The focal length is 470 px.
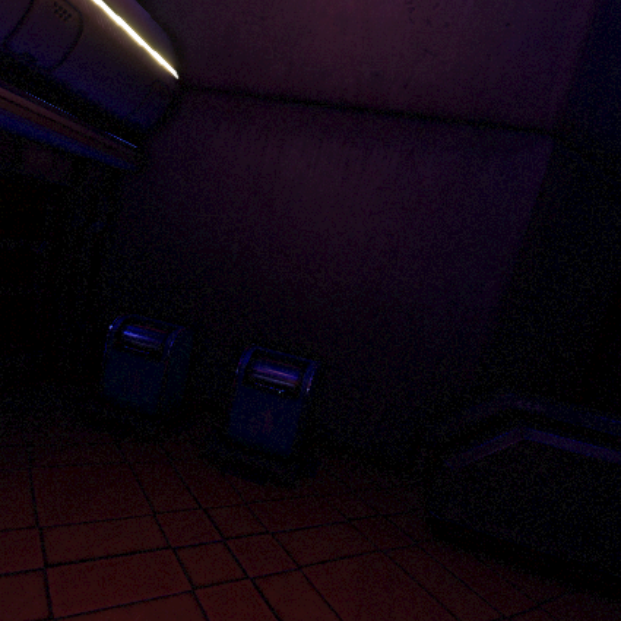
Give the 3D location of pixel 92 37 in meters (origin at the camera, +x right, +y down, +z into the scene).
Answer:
(-2.03, -2.50, 4.29)

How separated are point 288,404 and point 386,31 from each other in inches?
168

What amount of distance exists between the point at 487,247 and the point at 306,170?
227cm

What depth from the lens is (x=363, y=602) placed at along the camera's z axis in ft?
10.8

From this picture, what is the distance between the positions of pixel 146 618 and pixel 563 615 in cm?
324

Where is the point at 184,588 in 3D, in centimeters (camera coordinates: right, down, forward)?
(-85, 188, 292)

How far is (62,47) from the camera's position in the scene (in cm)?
407

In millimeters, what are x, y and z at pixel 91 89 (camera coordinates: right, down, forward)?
(-2281, -2253, 4745)

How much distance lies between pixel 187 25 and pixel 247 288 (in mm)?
3324

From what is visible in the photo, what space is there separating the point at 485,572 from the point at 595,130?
495cm

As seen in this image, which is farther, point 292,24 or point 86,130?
point 292,24

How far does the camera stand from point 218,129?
6.00m

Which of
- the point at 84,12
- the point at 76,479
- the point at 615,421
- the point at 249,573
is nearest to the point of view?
the point at 249,573

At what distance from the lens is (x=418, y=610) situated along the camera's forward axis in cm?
338

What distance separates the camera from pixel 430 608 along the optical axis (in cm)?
343

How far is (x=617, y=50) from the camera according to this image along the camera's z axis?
5.84m

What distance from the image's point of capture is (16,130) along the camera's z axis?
4.57 metres

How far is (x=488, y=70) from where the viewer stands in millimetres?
5536

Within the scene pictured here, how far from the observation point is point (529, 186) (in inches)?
219

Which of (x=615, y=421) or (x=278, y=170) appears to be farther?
(x=278, y=170)

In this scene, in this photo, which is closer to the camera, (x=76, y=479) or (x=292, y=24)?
(x=76, y=479)

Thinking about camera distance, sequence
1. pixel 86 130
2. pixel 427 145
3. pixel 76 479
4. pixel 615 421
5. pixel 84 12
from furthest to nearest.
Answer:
pixel 427 145, pixel 86 130, pixel 615 421, pixel 84 12, pixel 76 479

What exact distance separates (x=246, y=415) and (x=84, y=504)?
6.46 feet
